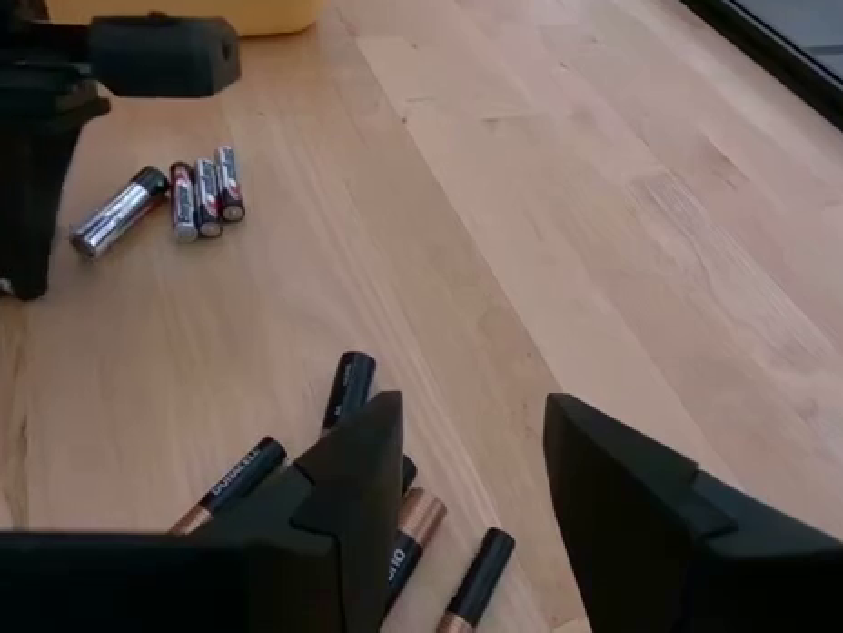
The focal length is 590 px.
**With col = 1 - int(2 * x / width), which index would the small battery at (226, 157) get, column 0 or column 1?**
column 1

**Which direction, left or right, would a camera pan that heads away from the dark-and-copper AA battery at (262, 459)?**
right

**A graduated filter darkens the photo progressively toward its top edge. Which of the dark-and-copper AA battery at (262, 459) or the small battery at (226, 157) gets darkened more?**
the small battery

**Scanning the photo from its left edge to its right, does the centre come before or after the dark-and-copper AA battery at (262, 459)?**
after

